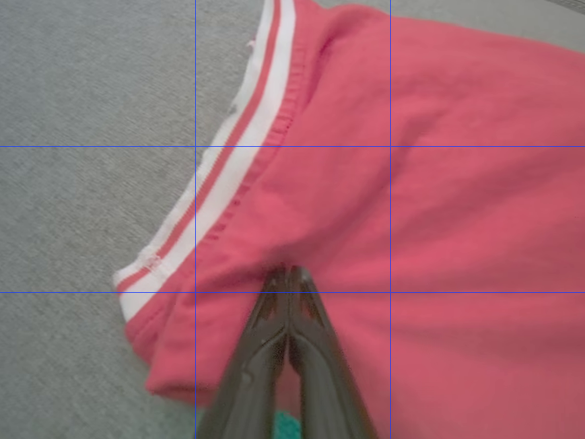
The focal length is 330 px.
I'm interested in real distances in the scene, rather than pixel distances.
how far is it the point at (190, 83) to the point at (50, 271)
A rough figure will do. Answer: About 106 mm.
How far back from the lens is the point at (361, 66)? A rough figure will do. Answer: I'd estimate 127 mm.
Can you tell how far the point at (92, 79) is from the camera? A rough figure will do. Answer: Close to 169 mm.
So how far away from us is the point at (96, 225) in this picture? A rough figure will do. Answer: That's 125 mm.
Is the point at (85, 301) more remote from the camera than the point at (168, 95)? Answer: nope
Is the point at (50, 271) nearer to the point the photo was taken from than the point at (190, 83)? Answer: yep
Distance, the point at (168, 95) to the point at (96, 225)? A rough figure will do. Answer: It comes to 73 mm.
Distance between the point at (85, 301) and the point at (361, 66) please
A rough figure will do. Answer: It comes to 130 mm.
